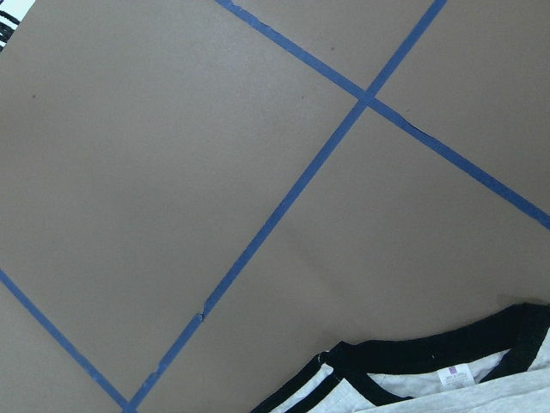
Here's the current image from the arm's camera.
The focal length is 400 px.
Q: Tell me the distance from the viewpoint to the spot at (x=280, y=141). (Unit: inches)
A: 15.5 in, roughly.
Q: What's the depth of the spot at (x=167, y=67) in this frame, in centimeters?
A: The spot at (x=167, y=67) sits about 43.2 cm away.
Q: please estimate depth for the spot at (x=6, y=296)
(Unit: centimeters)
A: It's about 45.7 cm away.
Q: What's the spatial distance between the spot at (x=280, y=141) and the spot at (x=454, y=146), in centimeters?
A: My estimate is 16.0 cm.
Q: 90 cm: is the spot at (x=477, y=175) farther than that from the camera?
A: no
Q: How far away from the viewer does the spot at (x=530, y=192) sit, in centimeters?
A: Roughly 33.9 cm.
